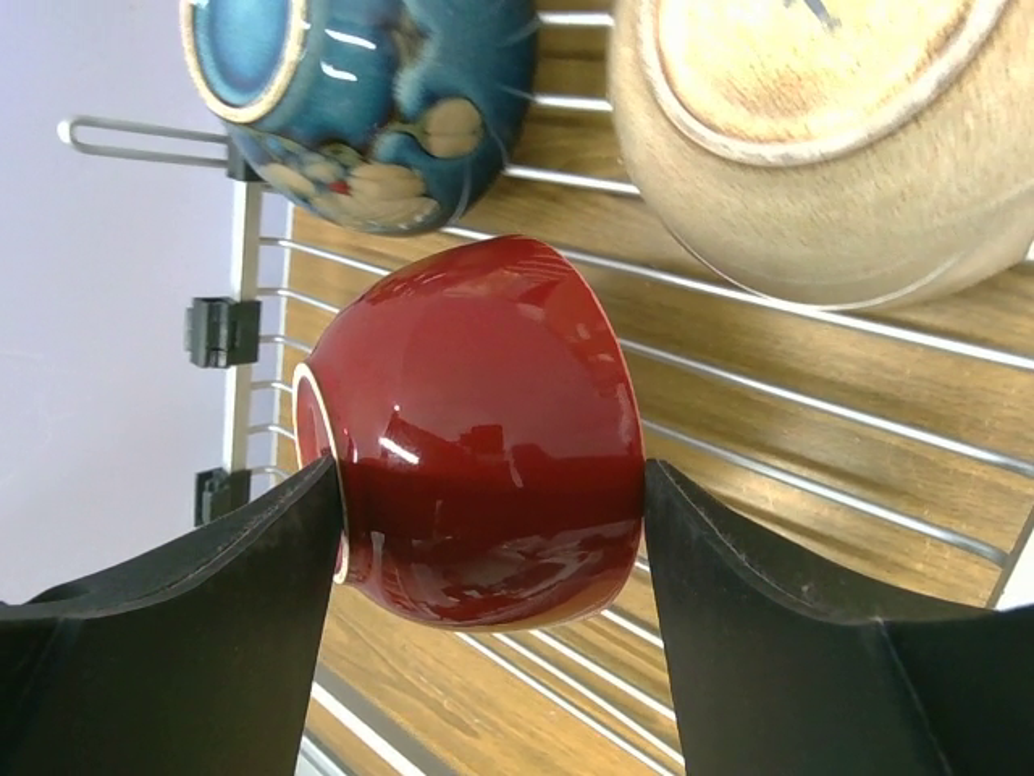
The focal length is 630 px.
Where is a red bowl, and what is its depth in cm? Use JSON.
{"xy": [485, 437], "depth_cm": 13.2}
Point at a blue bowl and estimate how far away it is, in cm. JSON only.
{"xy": [364, 97], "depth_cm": 18.2}
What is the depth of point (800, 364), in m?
0.217
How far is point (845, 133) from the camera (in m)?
0.106
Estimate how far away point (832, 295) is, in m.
0.144
